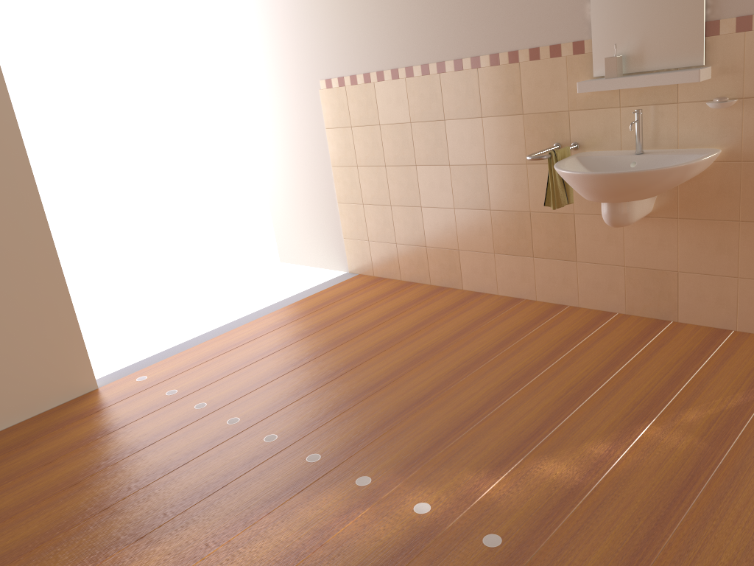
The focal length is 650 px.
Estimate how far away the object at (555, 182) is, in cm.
326.9
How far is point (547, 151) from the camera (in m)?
3.251
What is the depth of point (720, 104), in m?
2.772
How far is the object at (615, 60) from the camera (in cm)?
300.7
